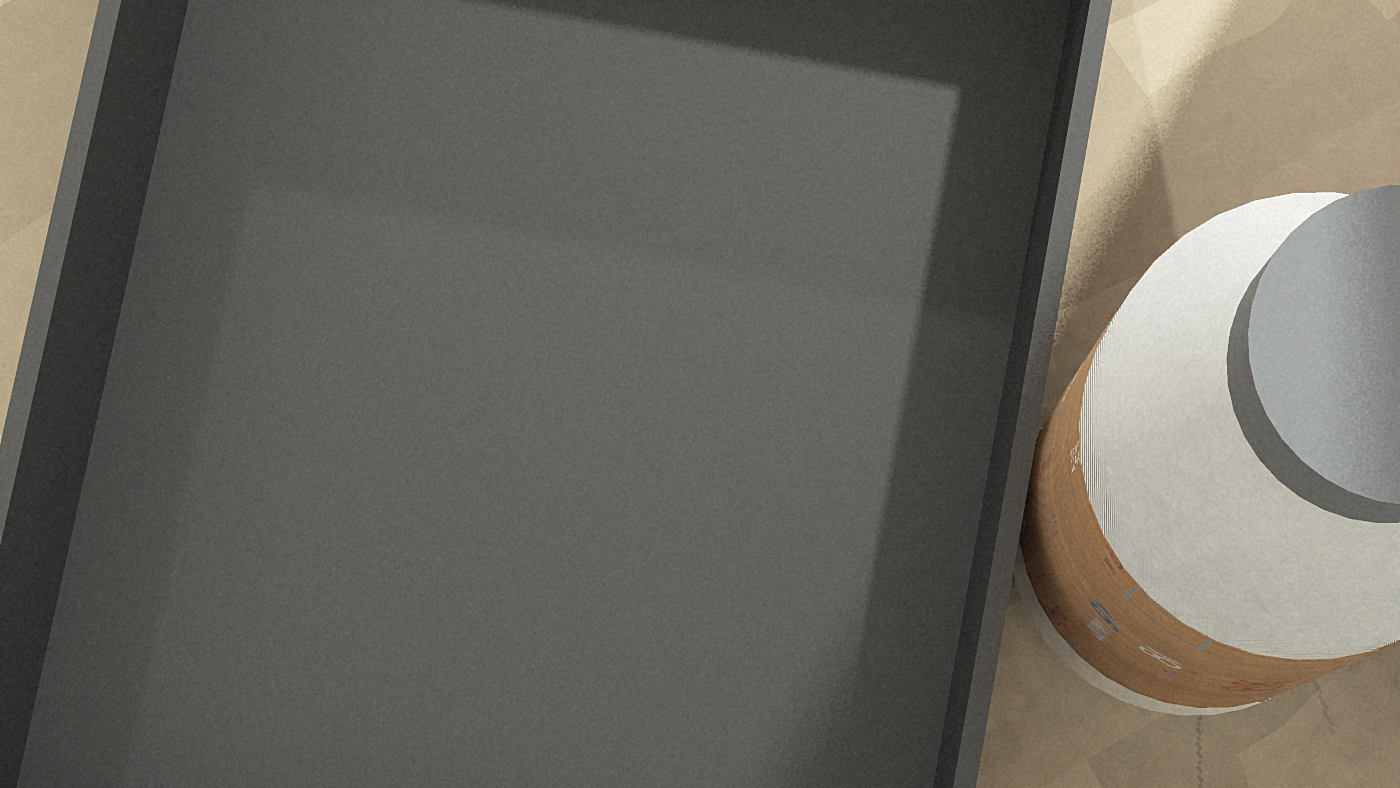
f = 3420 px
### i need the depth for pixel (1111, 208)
Approx. 0.463 m.

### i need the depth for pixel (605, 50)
Approx. 0.463 m.

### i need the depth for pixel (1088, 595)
Approx. 0.400 m.

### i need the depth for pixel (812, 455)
Approx. 0.454 m.

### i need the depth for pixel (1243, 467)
Approx. 0.333 m.

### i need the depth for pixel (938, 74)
Approx. 0.462 m.

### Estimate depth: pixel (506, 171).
Approx. 0.460 m.

